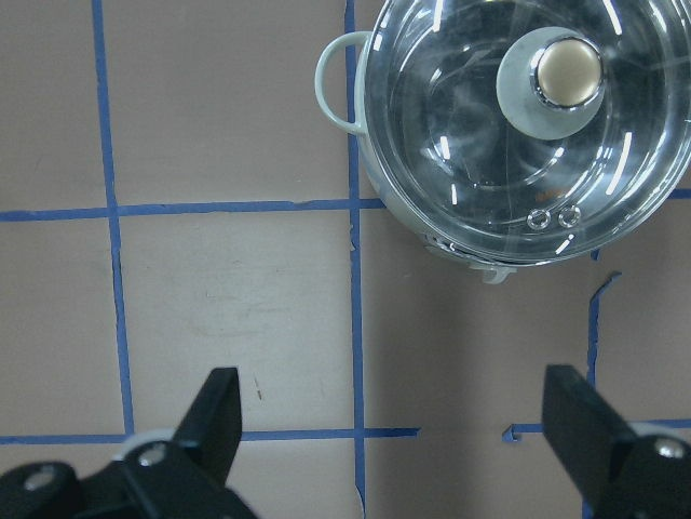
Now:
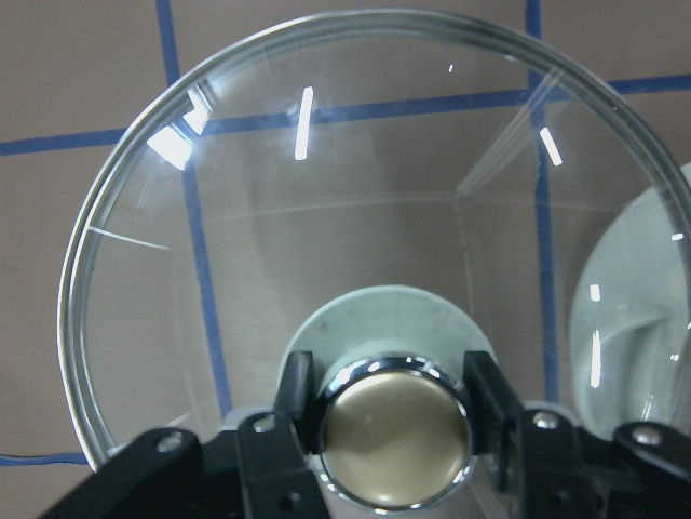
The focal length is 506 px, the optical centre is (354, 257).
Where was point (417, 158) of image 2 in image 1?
out of view
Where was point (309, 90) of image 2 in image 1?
out of view
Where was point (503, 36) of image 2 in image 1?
out of view
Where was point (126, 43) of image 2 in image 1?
out of view
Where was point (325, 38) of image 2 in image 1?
out of view
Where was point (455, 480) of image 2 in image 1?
moved
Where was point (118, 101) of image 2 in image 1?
out of view
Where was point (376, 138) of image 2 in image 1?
out of view
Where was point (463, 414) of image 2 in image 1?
moved
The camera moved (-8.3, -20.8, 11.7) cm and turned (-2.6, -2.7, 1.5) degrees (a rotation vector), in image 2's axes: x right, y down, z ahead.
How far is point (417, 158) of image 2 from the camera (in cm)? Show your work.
Match in image 1: out of view, so can't triangulate
Estimated depth ≈ 34.5 cm
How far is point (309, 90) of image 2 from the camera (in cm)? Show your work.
Match in image 1: out of view, so can't triangulate
Estimated depth ≈ 33.5 cm
